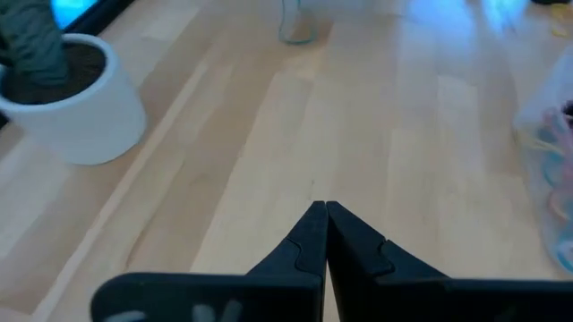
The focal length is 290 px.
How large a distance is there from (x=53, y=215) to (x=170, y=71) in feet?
0.627

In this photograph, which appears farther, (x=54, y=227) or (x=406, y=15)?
(x=406, y=15)

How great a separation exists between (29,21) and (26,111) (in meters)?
0.065

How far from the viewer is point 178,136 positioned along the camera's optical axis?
28.8cm

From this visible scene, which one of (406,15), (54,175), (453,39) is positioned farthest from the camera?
(406,15)

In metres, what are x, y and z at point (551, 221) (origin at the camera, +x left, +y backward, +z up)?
(-0.225, -0.246, -0.049)

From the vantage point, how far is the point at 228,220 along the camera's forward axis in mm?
243

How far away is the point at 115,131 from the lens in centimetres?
25.4

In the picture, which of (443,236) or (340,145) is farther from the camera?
(340,145)

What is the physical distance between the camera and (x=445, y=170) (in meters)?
0.278

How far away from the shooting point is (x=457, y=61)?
36.9 cm

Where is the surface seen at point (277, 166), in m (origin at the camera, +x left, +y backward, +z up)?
(0.010, -0.273, -0.002)

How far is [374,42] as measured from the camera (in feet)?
1.258

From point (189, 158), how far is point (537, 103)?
35.4 centimetres

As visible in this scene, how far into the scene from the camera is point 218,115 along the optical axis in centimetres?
30.5

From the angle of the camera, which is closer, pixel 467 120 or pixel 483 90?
pixel 467 120

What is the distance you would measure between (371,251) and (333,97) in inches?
10.93

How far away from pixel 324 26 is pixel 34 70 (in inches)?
12.85

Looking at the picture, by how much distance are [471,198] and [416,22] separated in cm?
27.9

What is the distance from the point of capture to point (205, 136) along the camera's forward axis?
0.289m

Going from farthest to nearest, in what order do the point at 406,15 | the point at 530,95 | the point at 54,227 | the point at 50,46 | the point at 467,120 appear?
the point at 406,15
the point at 530,95
the point at 467,120
the point at 54,227
the point at 50,46

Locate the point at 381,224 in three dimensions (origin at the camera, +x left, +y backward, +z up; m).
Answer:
(-0.079, -0.246, -0.051)

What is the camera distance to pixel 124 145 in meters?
0.270
